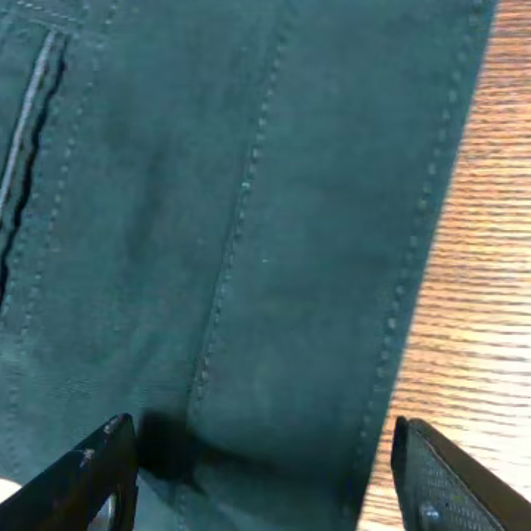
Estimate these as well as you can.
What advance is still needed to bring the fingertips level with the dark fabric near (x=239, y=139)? Projected onto the approach axis, the distance from the fingertips to the dark fabric near (x=239, y=139) comes to 2.4 cm.
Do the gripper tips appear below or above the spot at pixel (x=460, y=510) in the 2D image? The gripper tips appear above the spot at pixel (x=460, y=510) in the 2D image.
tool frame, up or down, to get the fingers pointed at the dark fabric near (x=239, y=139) For pointing at the dark fabric near (x=239, y=139), the required vertical shift in the gripper's own frame is up.
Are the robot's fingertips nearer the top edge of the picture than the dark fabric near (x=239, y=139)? No.
